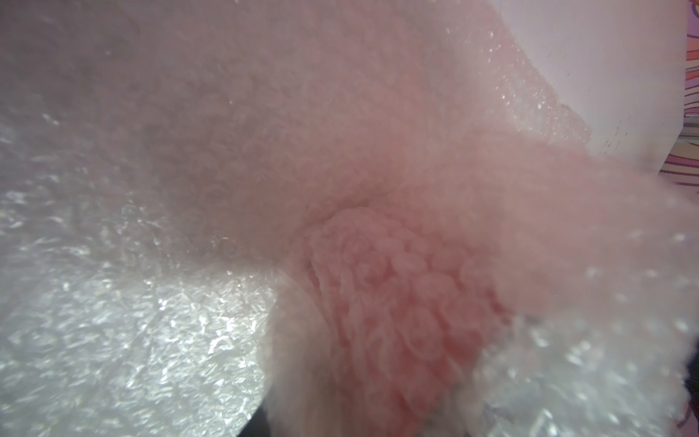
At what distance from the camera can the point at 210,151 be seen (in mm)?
88

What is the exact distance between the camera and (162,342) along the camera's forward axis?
0.10 m

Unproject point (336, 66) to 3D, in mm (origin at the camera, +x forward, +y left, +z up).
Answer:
(101, 5, 57)

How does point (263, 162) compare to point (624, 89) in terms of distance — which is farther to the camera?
point (624, 89)

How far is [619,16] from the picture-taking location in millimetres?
207

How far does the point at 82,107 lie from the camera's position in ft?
0.23

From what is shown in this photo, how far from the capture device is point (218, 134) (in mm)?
88

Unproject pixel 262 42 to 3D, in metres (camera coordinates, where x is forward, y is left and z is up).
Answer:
(0.086, 0.030, 0.057)

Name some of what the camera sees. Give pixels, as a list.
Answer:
- red mug [397, 310]

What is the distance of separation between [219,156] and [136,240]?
0.128ft

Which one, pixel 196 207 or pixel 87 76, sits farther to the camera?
pixel 196 207

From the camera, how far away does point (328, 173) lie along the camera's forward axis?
0.11 metres

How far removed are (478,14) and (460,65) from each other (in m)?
0.03

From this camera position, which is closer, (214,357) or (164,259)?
(164,259)

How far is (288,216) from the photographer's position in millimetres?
111

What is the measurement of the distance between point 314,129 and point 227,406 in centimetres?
13.6

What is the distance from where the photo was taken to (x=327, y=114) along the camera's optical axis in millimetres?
104

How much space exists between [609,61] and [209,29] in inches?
12.84
